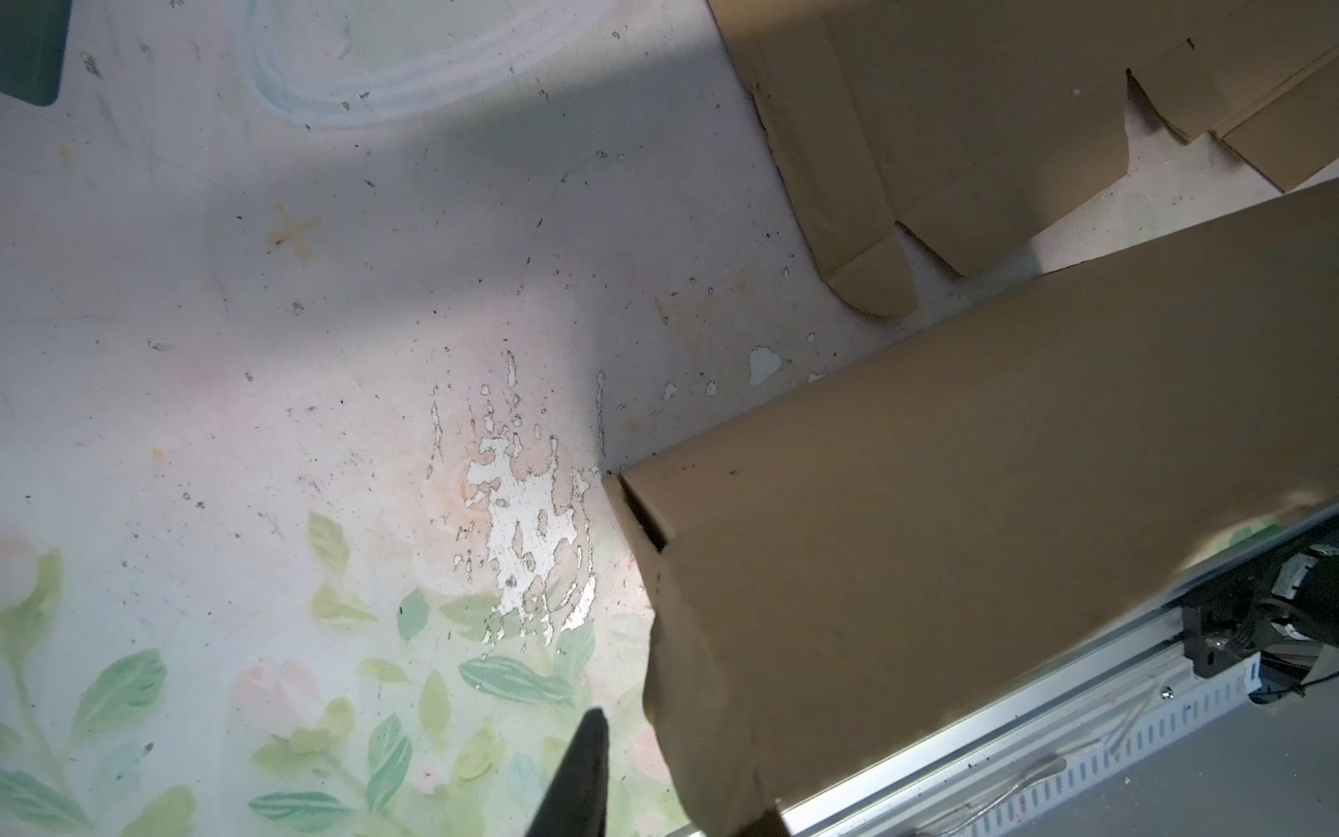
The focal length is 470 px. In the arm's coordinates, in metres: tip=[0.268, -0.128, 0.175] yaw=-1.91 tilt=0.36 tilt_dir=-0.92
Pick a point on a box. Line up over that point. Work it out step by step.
Box: at (941, 111)
Where the gripper would land: (583, 501)
Offset right in the picture ≈ 0.195 m
Offset up in the picture ≈ 0.195 m
Picture right, in the arm's axes = (cos(yaw), sin(yaw)) = (cos(-1.91), sin(-1.91)) = (-0.333, -0.943)
Picture up, in the arm's axes = (-sin(yaw), cos(yaw)) = (0.943, -0.333)
Move = offset right × picture right + offset up × picture up = 0.195 × (-0.333, -0.943) + 0.195 × (0.943, -0.333) = (0.119, -0.249) m
Goal = tip + move = (0.268, -0.128) + (0.119, -0.249) = (0.387, -0.377) m
Distance to move = √(0.119² + (-0.249)²) = 0.276 m
Lined up to begin with (within 0.02 m)? 0.276 ≥ 0.02, so no
